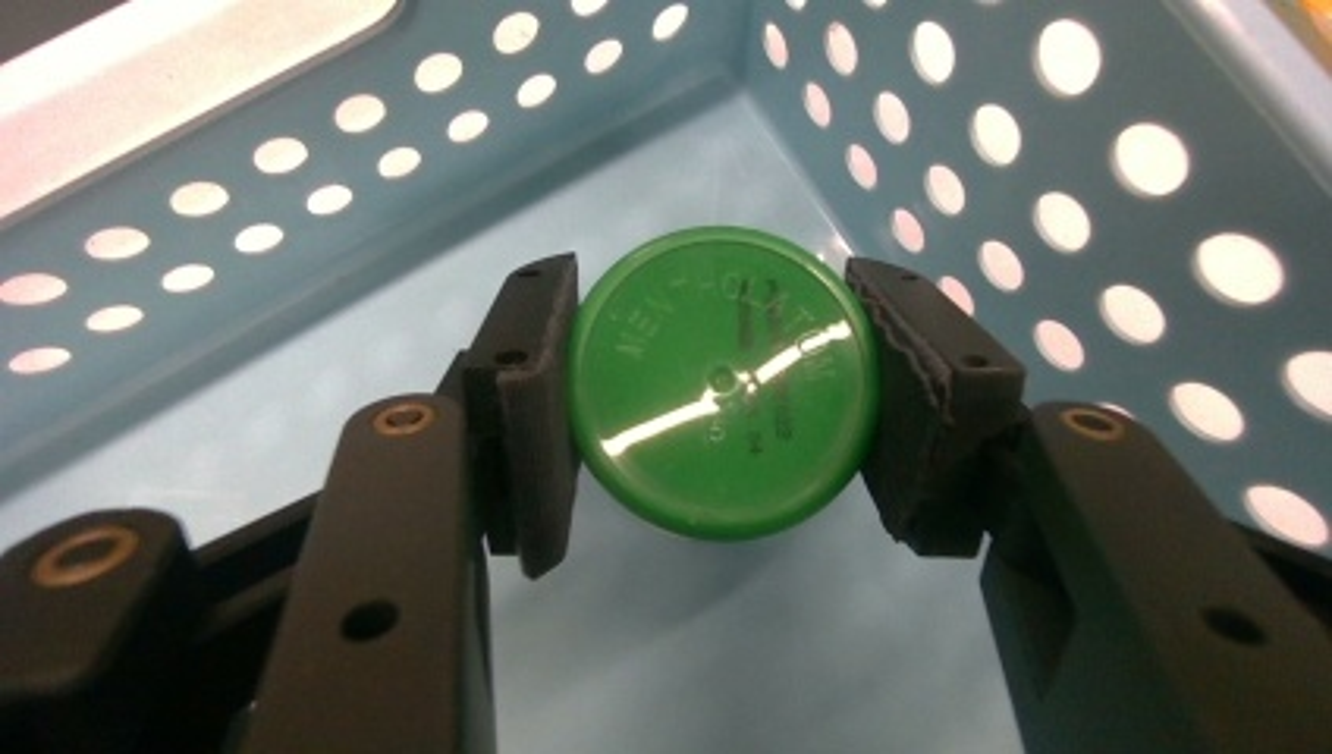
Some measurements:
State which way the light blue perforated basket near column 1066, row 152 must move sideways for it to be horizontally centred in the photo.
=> left
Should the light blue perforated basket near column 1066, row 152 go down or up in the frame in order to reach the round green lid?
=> down
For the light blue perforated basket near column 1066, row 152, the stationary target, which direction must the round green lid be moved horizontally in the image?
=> right
